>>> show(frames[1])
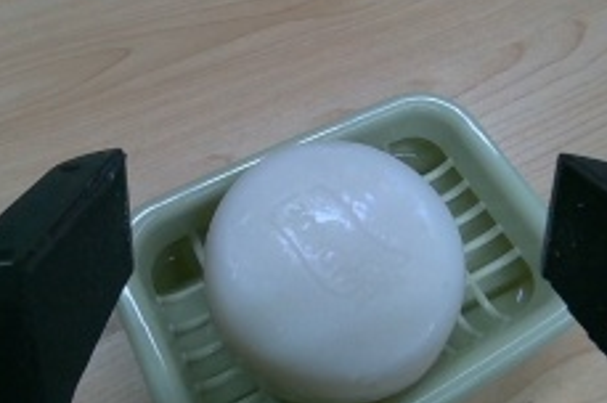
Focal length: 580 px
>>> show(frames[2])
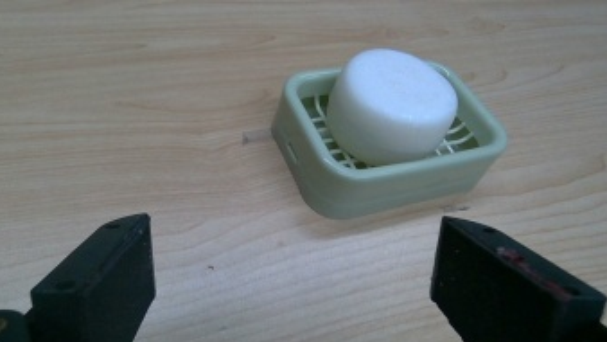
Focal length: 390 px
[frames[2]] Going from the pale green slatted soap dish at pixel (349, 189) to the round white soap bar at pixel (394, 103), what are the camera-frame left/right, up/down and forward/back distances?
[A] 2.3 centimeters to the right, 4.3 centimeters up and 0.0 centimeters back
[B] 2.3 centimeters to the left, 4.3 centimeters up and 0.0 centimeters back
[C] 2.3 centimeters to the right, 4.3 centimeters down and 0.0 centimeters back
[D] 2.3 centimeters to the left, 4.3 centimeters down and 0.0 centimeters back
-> [A]
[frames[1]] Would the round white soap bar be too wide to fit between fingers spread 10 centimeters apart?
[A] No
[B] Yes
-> [A]
